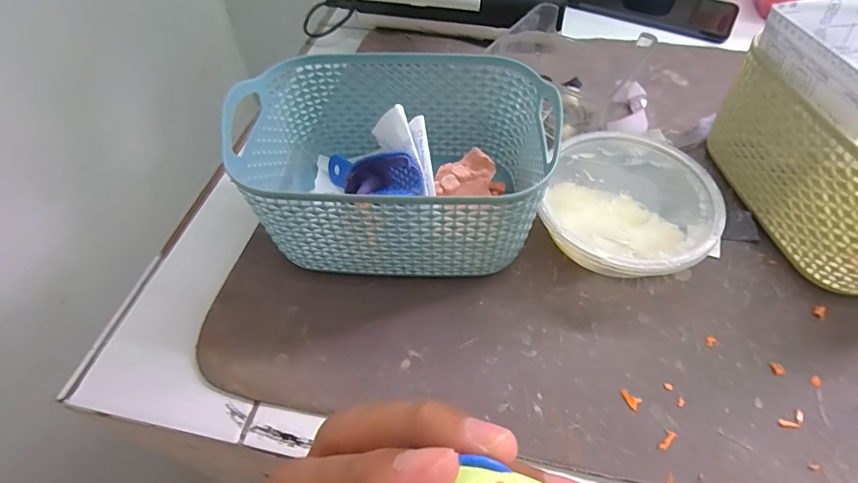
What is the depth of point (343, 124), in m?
0.232
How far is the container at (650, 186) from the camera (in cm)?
27.3
